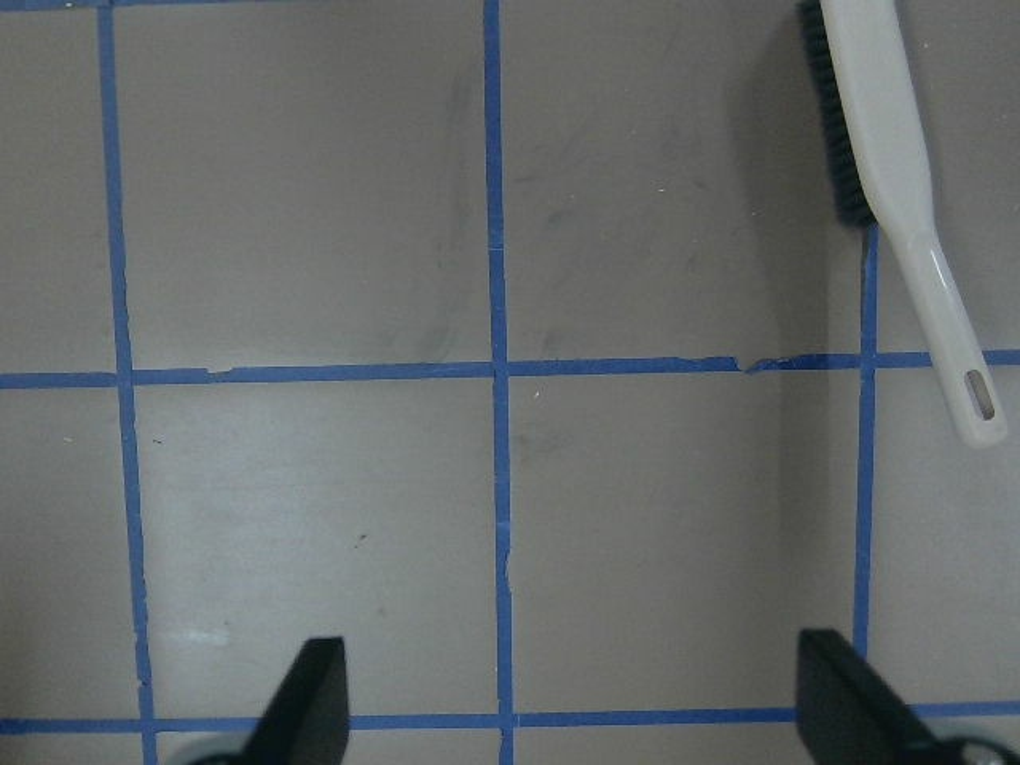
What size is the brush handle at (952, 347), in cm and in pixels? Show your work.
True size ≈ 12.2 cm
Endpoints: (912, 236), (989, 445)
Size in the image = √((989 - 912)² + (445 - 236)²) = 223 px
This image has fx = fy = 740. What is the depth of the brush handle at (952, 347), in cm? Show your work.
Distance = focal length × true size / size in the image = 740 × 12.2 / 223 = 40.5 cm
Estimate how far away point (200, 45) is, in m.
0.461
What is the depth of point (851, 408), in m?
0.482
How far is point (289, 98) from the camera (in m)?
0.464
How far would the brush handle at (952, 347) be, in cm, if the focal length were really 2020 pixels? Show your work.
Distance = focal length × true size / size in the image = 2020 × 12.2 / 223 = 110.5 cm
